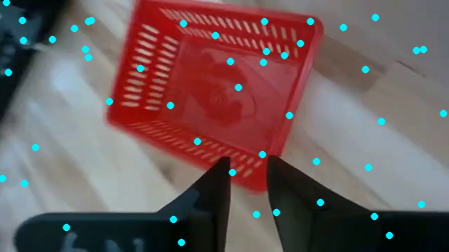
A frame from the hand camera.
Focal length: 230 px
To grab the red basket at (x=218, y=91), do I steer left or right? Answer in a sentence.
I'd say left.
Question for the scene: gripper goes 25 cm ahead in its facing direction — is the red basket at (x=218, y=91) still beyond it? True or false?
false
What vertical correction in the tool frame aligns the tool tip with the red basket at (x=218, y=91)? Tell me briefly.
Should be 1.0 cm up.
